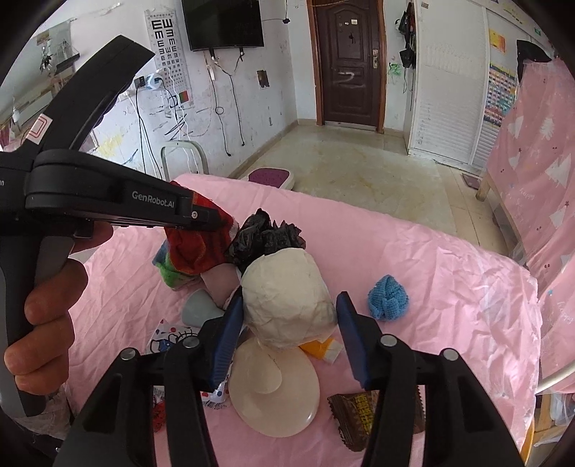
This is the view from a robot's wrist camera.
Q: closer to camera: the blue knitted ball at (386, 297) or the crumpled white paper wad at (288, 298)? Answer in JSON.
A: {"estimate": "crumpled white paper wad"}
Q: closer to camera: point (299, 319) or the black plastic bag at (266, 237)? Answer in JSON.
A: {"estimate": "point (299, 319)"}
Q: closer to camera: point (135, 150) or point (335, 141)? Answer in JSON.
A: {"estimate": "point (135, 150)"}
